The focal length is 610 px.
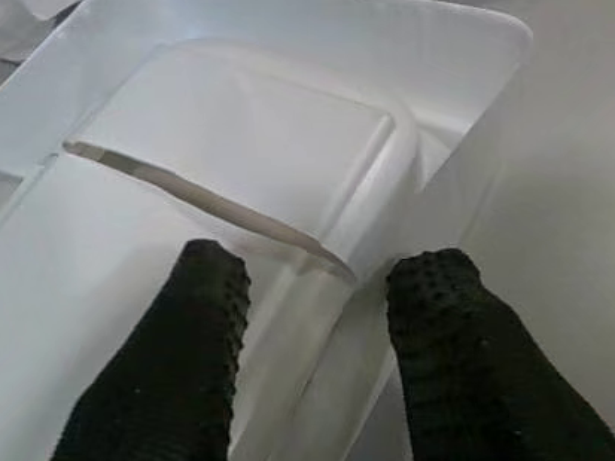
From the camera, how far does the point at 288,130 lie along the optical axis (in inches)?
4.48

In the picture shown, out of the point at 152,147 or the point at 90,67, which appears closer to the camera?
the point at 152,147

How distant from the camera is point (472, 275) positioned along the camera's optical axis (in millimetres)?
89

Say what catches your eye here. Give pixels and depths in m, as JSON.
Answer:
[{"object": "white plastic tray", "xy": [167, 244], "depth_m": 0.108}]

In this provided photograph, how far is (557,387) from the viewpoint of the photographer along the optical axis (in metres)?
0.066

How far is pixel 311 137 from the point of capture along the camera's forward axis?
0.112 m

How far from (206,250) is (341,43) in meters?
0.067

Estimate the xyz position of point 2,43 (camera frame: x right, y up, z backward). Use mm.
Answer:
(-98, 60, -186)

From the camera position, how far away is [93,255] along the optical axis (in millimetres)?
110

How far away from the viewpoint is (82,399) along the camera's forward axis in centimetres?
6.3

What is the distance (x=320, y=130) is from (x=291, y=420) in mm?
52

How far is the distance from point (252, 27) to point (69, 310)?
8.2cm

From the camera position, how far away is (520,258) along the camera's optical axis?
0.117 metres

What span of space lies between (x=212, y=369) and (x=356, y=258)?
0.136 ft

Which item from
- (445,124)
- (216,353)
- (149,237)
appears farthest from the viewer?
(445,124)

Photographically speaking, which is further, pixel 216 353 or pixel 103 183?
pixel 103 183

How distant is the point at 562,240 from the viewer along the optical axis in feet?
0.391

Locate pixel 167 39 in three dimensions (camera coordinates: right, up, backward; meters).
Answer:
(-0.039, 0.053, -0.163)
